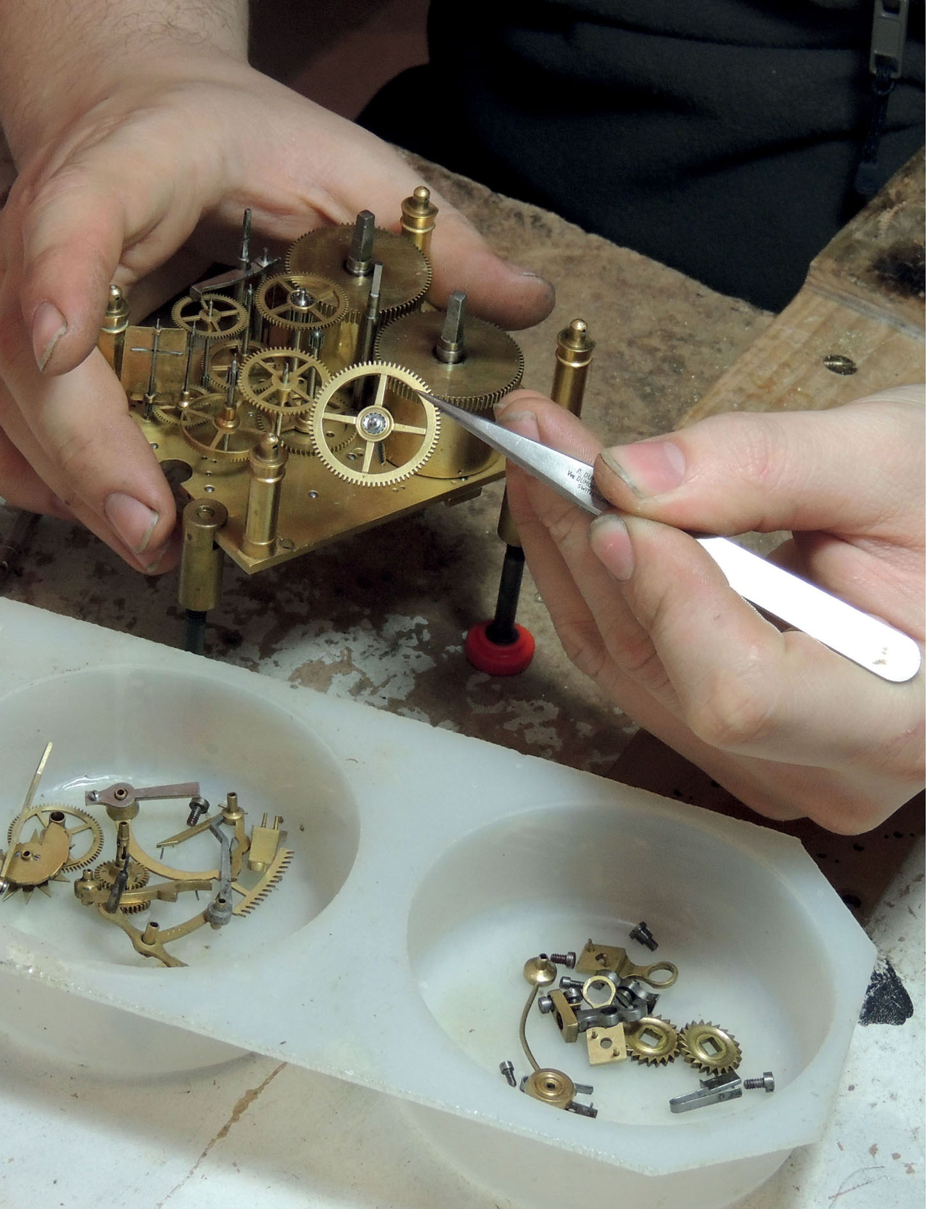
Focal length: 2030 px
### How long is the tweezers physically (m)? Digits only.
0.113

